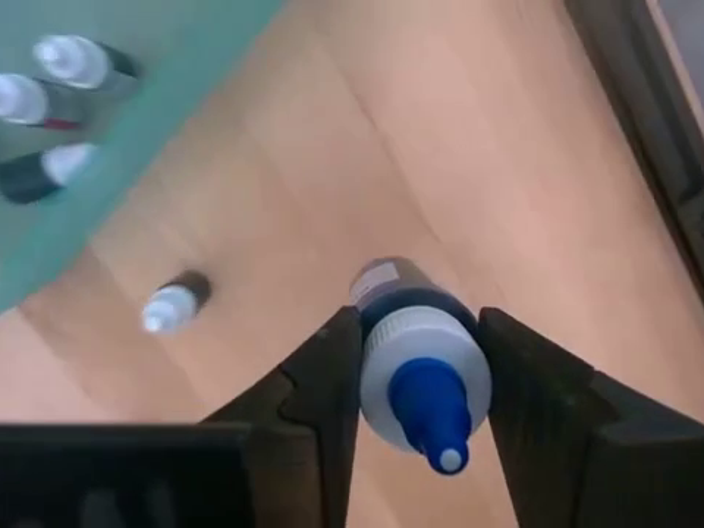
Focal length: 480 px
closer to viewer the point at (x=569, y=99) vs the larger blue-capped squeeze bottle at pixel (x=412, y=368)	the larger blue-capped squeeze bottle at pixel (x=412, y=368)
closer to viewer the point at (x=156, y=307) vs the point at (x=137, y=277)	the point at (x=156, y=307)
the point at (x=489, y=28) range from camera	20.7 cm
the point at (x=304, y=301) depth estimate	23.4 cm
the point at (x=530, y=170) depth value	22.0 cm
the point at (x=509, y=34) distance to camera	20.7 cm
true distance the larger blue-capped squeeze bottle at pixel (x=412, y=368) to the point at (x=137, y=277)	18.2 cm
